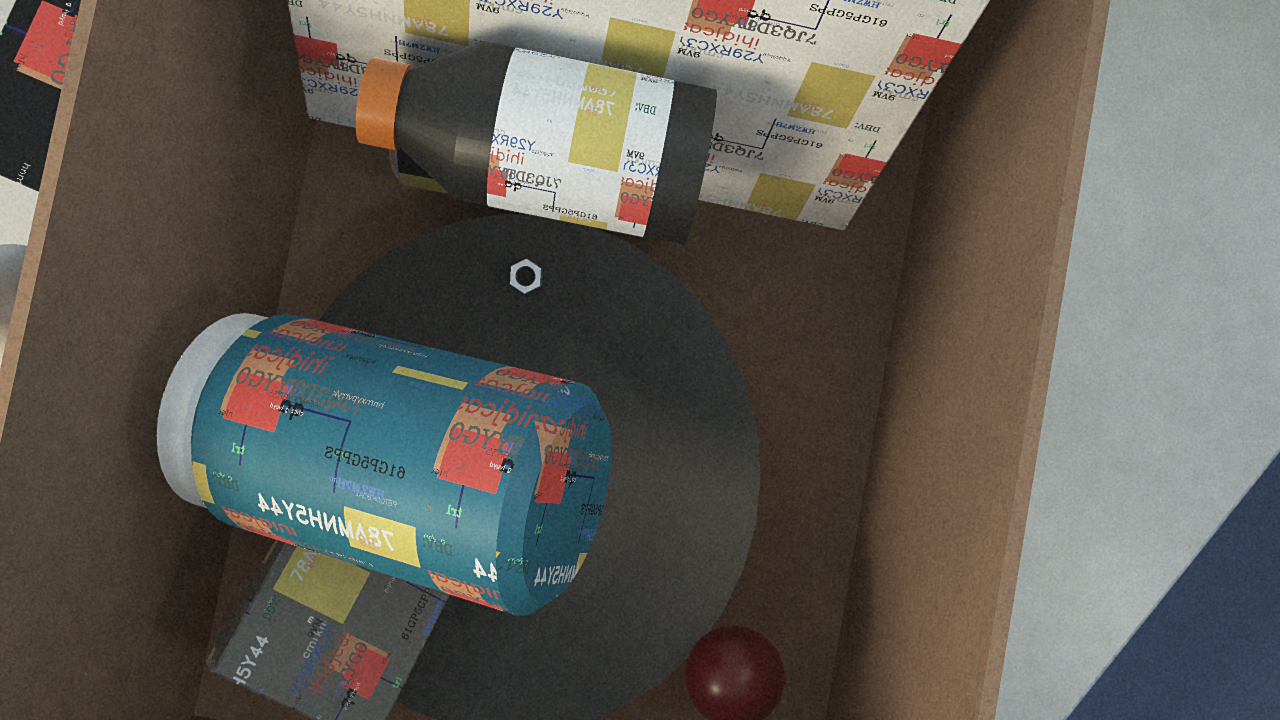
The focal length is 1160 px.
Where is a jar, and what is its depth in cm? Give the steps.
Position in the image: (390, 455)
Edge pixels: (161, 402), (601, 512)
Size in pixels = √((601 - 161)² + (512 - 402)²) = 454 px
True size ≈ 15.5 cm
Depth = focal length · true size / size in pixels = 1160 · 15.5 / 454 = 39.6 cm
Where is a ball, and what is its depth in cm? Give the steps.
Position in the image: (734, 675)
Edge pixels: (685, 672), (784, 672)
Size in pixels = 784 - 685 = 99 px
True size ≈ 3.8 cm
Depth = focal length · true size / size in pixels = 1160 · 3.8 / 99 = 44.5 cm
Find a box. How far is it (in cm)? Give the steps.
Position in the image: (326, 635)
Edge pixels: (245, 593), (411, 670)
Size in pixels = √((411 - 245)² + (670 - 593)²) = 183 px
True size ≈ 7.1 cm
Depth = focal length · true size / size in pixels = 1160 · 7.1 / 183 = 45.0 cm
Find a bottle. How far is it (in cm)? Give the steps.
Position in the image: (547, 135)
Edge pixels: (358, 98), (705, 167)
Size in pixels = √((705 - 358)² + (167 - 98)²) = 354 px
True size ≈ 11.9 cm
Depth = focal length · true size / size in pixels = 1160 · 11.9 / 354 = 39.0 cm
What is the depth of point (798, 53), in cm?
39.3
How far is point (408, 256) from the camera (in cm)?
51.4
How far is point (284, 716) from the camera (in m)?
0.54
